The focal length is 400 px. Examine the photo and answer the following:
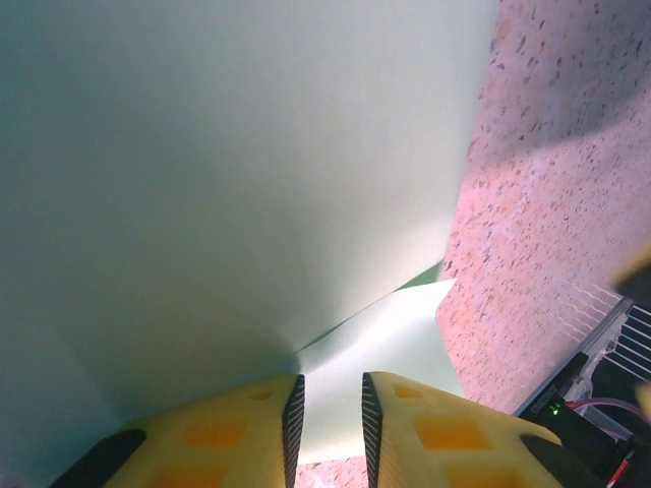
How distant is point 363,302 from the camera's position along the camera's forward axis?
3.75 inches

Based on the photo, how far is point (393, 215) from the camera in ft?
0.283

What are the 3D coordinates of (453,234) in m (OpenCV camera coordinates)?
(0.035, -0.003, 0.109)

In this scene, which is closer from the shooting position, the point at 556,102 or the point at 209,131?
the point at 209,131

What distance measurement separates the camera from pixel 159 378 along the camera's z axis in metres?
0.066

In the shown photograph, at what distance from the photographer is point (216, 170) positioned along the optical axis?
0.055 metres

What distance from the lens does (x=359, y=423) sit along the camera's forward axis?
0.129 metres

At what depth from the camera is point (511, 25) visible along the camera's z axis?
0.082m

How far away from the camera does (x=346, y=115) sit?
0.212ft

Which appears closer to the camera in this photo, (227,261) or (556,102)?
(227,261)

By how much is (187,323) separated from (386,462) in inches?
1.62

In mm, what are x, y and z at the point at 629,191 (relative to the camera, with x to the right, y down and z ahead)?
(175, -30, 226)

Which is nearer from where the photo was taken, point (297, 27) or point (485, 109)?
point (297, 27)

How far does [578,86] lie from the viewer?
4.59 inches

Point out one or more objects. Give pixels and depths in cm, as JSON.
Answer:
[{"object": "folded paper", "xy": [223, 173], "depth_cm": 5.5}]

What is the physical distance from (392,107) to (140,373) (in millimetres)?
62

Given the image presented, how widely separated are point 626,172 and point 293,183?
8.28 inches

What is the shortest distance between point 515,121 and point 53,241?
0.103 metres
